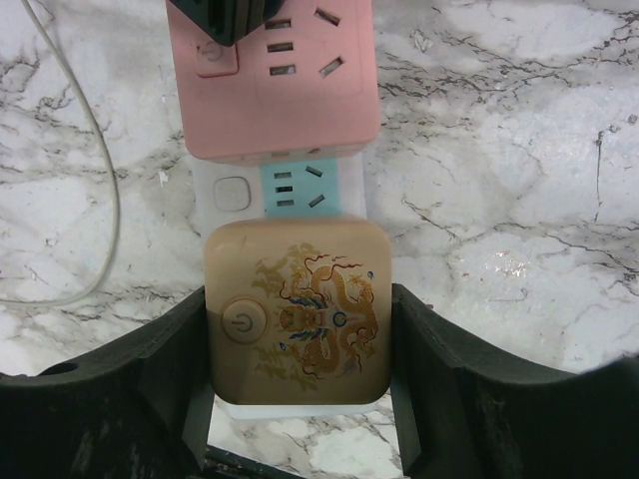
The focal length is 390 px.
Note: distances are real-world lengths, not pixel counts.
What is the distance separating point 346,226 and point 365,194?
0.337ft

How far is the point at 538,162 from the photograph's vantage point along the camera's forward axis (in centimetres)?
19.5

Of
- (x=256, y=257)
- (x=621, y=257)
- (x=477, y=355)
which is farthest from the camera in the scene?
(x=621, y=257)

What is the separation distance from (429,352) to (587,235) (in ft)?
0.53

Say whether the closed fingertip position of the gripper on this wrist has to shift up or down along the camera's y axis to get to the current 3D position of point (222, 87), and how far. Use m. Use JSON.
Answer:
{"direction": "up", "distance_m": 0.066}

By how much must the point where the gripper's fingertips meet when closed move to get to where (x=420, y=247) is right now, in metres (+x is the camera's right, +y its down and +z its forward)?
(0.060, -0.016, 0.066)

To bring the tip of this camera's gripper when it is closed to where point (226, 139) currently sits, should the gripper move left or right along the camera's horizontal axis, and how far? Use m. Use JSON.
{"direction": "left", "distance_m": 0.024}

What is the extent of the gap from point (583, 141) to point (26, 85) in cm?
31.4

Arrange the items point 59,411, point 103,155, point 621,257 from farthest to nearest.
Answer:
point 103,155 → point 621,257 → point 59,411

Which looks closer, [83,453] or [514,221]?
[83,453]

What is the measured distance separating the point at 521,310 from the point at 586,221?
5.7cm

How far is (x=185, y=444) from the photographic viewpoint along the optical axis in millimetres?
101

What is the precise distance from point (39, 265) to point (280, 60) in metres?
0.24

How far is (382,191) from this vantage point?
212 mm

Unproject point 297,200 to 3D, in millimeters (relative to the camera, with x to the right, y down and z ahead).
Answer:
(-11, -18, 165)

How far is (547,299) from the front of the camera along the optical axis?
20.9cm

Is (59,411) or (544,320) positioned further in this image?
(544,320)

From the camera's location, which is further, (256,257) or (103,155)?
(103,155)

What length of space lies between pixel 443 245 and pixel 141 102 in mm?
190

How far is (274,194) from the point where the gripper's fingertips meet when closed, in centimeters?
4.6

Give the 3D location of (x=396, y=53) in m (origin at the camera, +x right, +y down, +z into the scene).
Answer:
(0.037, -0.095, 0.196)

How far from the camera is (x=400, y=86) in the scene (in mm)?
199

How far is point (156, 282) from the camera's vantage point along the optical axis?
0.818ft

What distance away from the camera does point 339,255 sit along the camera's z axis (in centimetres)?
11.4

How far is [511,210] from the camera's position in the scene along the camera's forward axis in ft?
0.67

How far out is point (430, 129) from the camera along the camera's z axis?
0.20 meters

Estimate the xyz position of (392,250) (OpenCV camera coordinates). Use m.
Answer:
(0.039, 0.005, 0.218)
